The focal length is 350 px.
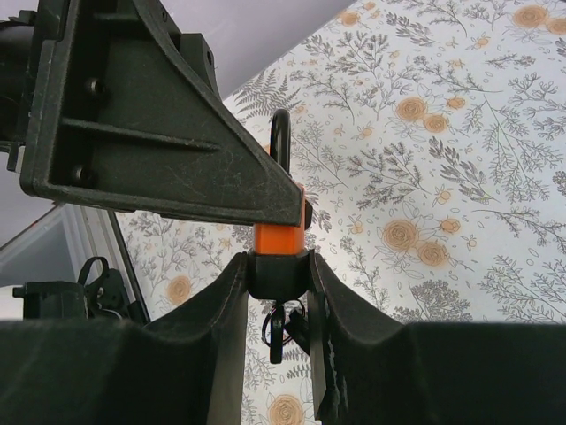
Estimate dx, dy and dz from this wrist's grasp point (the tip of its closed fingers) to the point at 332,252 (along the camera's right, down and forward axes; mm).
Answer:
(61, 26, 279)

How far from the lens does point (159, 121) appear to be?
120mm

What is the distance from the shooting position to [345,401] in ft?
0.213

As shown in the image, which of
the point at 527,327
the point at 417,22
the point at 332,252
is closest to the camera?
the point at 527,327

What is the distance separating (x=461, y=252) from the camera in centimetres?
37.7

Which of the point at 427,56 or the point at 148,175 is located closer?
the point at 148,175

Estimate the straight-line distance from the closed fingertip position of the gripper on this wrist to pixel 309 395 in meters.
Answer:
0.285

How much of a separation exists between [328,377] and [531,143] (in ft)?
1.444

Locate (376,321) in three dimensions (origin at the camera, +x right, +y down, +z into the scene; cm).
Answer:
(2.1, 2.4, 7.8)

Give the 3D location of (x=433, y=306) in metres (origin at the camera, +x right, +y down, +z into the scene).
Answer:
(0.159, 0.096, 0.366)

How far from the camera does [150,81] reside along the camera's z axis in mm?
121

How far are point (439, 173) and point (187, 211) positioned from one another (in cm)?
38.1

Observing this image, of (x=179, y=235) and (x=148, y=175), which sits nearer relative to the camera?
(x=148, y=175)

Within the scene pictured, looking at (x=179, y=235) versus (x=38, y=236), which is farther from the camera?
(x=38, y=236)

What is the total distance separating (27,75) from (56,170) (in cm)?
4.1

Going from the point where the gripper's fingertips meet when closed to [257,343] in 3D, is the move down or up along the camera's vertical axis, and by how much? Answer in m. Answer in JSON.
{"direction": "down", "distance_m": 0.133}

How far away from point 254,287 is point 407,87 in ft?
1.500

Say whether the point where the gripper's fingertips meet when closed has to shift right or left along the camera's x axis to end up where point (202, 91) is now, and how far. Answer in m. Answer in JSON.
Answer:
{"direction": "left", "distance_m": 0.026}

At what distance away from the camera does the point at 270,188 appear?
118 mm

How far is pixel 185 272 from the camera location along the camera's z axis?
490 millimetres

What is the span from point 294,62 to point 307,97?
0.087m

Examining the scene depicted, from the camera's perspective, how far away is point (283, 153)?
0.127 meters

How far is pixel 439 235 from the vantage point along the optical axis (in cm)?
39.2

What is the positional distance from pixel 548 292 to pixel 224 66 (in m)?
0.571

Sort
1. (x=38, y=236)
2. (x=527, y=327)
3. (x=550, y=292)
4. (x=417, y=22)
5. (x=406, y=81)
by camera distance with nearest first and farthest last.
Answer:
(x=527, y=327), (x=550, y=292), (x=406, y=81), (x=417, y=22), (x=38, y=236)

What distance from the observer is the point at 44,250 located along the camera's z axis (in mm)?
614

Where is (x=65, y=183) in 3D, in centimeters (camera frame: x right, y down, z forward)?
(-7.0, -1.1, 11.1)
